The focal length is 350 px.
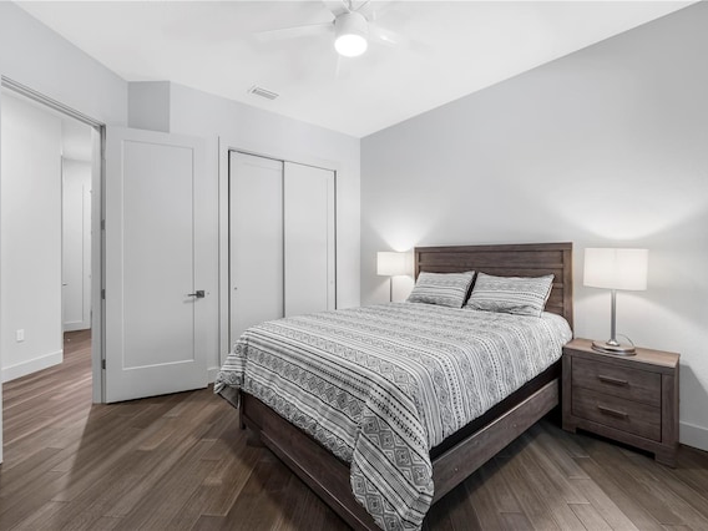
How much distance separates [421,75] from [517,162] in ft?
3.84

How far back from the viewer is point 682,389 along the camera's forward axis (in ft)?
7.59

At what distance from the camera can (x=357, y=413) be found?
1.52 metres

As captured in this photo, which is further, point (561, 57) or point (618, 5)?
point (561, 57)

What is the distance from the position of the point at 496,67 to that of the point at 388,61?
3.11ft

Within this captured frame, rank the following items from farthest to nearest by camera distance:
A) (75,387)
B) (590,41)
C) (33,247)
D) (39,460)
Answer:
(33,247)
(75,387)
(590,41)
(39,460)

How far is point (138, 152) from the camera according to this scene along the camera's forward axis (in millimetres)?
3068

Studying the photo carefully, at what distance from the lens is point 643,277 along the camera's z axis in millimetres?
2185

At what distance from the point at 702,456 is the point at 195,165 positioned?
4.37 metres

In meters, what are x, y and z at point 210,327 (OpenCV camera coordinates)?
(-1.43, 0.61, 3.53)

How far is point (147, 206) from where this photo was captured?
3.11 meters

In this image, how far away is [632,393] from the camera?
216 cm

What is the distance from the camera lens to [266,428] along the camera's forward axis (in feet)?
7.14

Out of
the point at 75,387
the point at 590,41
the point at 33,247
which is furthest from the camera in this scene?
the point at 33,247

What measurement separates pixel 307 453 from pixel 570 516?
129 centimetres

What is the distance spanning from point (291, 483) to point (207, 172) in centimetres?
281

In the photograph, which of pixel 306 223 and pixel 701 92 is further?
pixel 306 223

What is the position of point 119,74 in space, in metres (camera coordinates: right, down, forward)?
(-2.06, -1.68, 3.12)

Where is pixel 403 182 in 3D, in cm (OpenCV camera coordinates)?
(60, -100, 424)

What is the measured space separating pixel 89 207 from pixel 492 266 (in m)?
6.38

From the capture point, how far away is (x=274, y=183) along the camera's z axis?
4.02m

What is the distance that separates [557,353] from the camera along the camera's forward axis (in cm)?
250

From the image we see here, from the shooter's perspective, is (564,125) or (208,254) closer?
(564,125)
